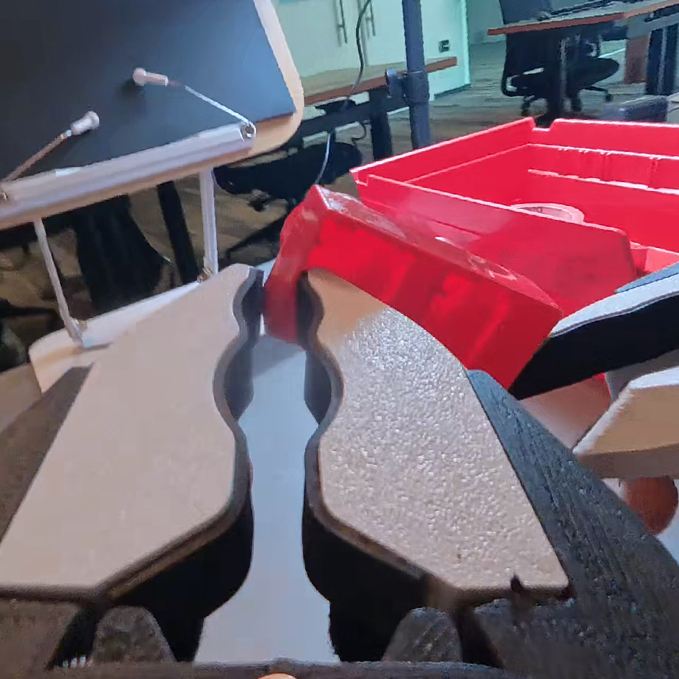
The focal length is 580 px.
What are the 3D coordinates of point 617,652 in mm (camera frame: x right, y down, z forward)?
(27, 31, 63)

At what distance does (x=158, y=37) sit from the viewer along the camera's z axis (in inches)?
16.90

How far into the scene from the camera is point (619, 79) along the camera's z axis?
16.745 ft

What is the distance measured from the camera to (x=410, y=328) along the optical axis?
107 mm

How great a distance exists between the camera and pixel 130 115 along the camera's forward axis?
41.5 centimetres

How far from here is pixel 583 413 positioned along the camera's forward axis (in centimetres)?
34.9

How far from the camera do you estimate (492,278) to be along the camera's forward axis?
13.5 cm

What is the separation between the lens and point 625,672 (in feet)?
0.202

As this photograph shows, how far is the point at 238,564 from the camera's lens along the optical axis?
0.250 feet

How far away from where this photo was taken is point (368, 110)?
208.2 centimetres
